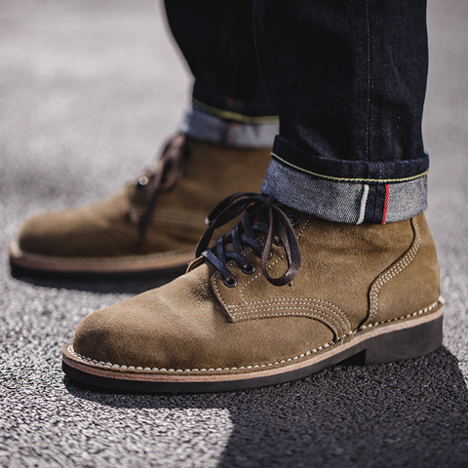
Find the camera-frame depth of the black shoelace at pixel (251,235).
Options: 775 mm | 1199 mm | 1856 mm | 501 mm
775 mm

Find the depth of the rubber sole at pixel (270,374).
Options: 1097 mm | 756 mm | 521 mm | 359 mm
756 mm

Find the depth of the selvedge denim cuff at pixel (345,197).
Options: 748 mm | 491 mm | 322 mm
748 mm

